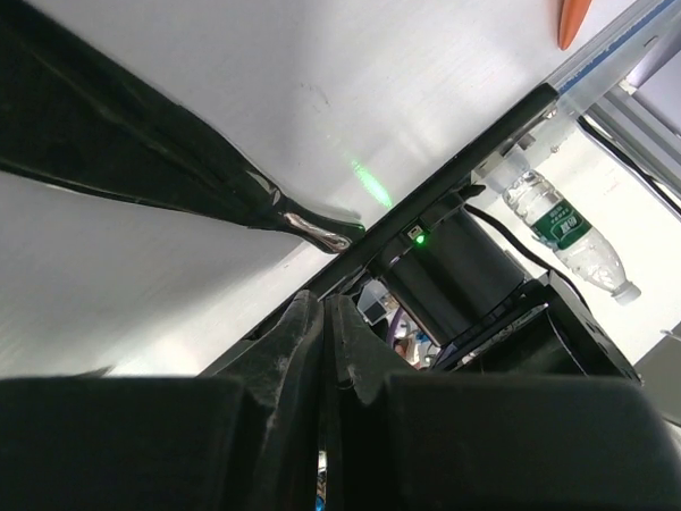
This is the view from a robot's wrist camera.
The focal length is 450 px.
The camera sees the spot at pixel 201,349 at a depth of 186 millimeters.
Of the two, the spot at pixel 543,76 and the spot at pixel 42,256, the farther is the spot at pixel 543,76.
The spot at pixel 538,112 lies at roughly 229 millimeters from the camera.
The camera is separated from the spot at pixel 128,254 by 79 millimeters.
Of the spot at pixel 337,173 and the spot at pixel 110,206, the more remote from the camera is the spot at pixel 337,173.
From the spot at pixel 128,254 to the spot at pixel 538,112 it is 218 millimeters.
